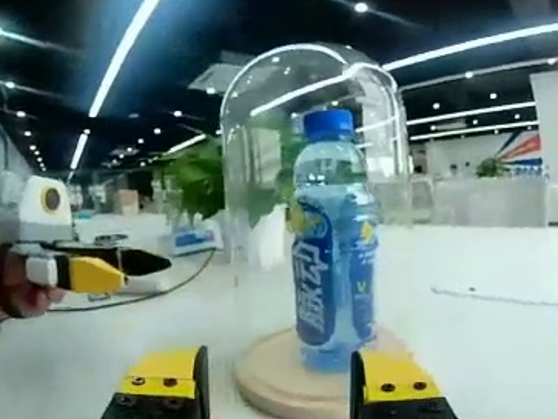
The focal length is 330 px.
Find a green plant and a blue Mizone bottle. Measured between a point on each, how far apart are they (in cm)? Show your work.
Green plant: pixel (492, 168), depth ≈ 297.7 cm
Blue Mizone bottle: pixel (335, 208), depth ≈ 22.8 cm
Offset across the image ≈ 227.1 cm
Depth offset = 297.7 - 22.8 = 274.9 cm
Straight-line distance = √(offset across the image² + depth offset²) = √(227.1² + 274.9²) = 356.6 cm
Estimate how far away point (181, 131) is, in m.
5.132
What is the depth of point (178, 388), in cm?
7.2
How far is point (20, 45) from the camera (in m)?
2.518
